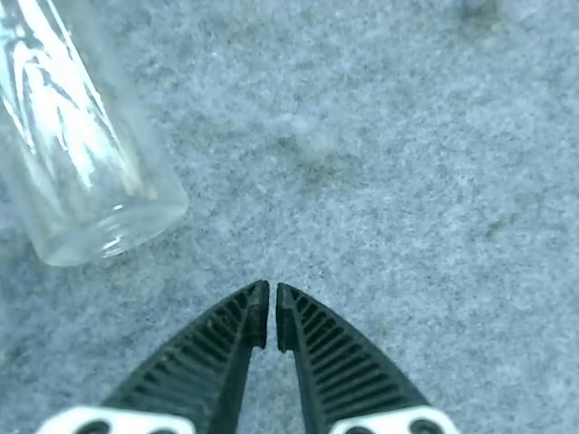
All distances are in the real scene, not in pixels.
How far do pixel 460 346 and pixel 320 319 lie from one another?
0.06 meters

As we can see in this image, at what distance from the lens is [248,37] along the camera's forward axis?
149 millimetres

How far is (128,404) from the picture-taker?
7.7cm

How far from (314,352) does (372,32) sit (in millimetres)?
116

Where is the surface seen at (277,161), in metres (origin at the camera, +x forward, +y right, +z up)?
(0.142, -0.008, 0.020)

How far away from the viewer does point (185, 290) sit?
0.14 metres

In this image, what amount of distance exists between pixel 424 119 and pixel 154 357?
0.378ft

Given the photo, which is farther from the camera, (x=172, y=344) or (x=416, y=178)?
(x=416, y=178)

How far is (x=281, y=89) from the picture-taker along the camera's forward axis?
0.15 meters

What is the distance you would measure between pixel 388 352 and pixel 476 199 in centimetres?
6.0

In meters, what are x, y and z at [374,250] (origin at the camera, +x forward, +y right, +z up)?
(0.139, 0.025, -0.011)

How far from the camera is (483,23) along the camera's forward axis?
15.1cm

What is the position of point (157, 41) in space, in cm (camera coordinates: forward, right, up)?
(14.8, -5.2, 6.4)

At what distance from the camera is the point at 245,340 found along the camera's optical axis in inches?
4.02

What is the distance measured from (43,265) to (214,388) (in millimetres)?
87

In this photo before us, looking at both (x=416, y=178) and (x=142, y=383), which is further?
(x=416, y=178)

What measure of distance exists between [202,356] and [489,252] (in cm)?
10.1

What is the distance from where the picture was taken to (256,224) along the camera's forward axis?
0.456 ft

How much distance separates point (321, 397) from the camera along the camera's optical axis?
8.2 cm

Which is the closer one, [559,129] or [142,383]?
[142,383]

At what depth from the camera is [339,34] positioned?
0.491ft
